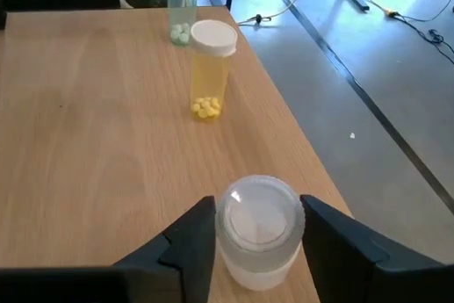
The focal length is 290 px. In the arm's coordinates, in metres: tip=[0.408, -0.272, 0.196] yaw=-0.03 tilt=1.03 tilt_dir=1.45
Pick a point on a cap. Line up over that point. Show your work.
Cap: pixel (256, 211)
Spot straight below the gripper: (262, 207)
Error right in the picture ≈ -0.004 m
Error up in the picture ≈ -0.005 m
Picture right, in the arm's axes = (cos(yaw), sin(yaw)) = (cos(-0.03), sin(-0.03)) = (1.000, -0.030)
Picture up, in the arm's axes = (-sin(yaw), cos(yaw)) = (0.030, 1.000)
Move = error right × picture right + error up × picture up = -0.004 × (1.000, -0.030) + (-0.005) × (0.030, 1.000) = (-0.004, -0.005) m
New position = tip + move = (0.408, -0.272) + (-0.004, -0.005) = (0.404, -0.277) m
Distance to move = √((-0.004)² + (-0.005)²) = 0.006 m
Already lined up (within 0.02 m)? 0.006 < 0.02, so yes
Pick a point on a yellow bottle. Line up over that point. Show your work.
Yellow bottle: pixel (210, 71)
Spot straight below the gripper: (262, 207)
Error right in the picture ≈ -0.025 m
Error up in the picture ≈ 0.092 m
Picture right, in the arm's axes = (cos(yaw), sin(yaw)) = (cos(-0.03), sin(-0.03)) = (1.000, -0.030)
Picture up, in the arm's axes = (-sin(yaw), cos(yaw)) = (0.030, 1.000)
Move = error right × picture right + error up × picture up = -0.025 × (1.000, -0.030) + 0.092 × (0.030, 1.000) = (-0.022, 0.093) m
New position = tip + move = (0.408, -0.272) + (-0.022, 0.093) = (0.386, -0.179) m
Distance to move = √((-0.022)² + 0.093²) = 0.096 m
Already lined up (within 0.02 m)? 0.096 ≥ 0.02, so no
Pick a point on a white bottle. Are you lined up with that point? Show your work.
White bottle: pixel (260, 233)
Spot straight below the gripper: (262, 207)
Error right in the picture ≈ -0.003 m
Error up in the picture ≈ -0.012 m
Picture right, in the arm's axes = (cos(yaw), sin(yaw)) = (cos(-0.03), sin(-0.03)) = (1.000, -0.030)
Picture up, in the arm's axes = (-sin(yaw), cos(yaw)) = (0.030, 1.000)
Move = error right × picture right + error up × picture up = -0.003 × (1.000, -0.030) + (-0.012) × (0.030, 1.000) = (-0.003, -0.012) m
New position = tip + move = (0.408, -0.272) + (-0.003, -0.012) = (0.405, -0.284) m
Distance to move = √((-0.003)² + (-0.012)²) = 0.012 m
Lined up (within 0.02 m)? 0.012 < 0.02, so yes
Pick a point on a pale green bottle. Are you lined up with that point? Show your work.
Pale green bottle: pixel (181, 20)
Spot straight below the gripper: (262, 207)
Error right in the picture ≈ -0.053 m
Error up in the picture ≈ 0.185 m
Picture right, in the arm's axes = (cos(yaw), sin(yaw)) = (cos(-0.03), sin(-0.03)) = (1.000, -0.030)
Picture up, in the arm's axes = (-sin(yaw), cos(yaw)) = (0.030, 1.000)
Move = error right × picture right + error up × picture up = -0.053 × (1.000, -0.030) + 0.185 × (0.030, 1.000) = (-0.047, 0.187) m
New position = tip + move = (0.408, -0.272) + (-0.047, 0.187) = (0.361, -0.085) m
Distance to move = √((-0.047)² + 0.187²) = 0.193 m
Lined up (within 0.02 m)? 0.193 ≥ 0.02, so no
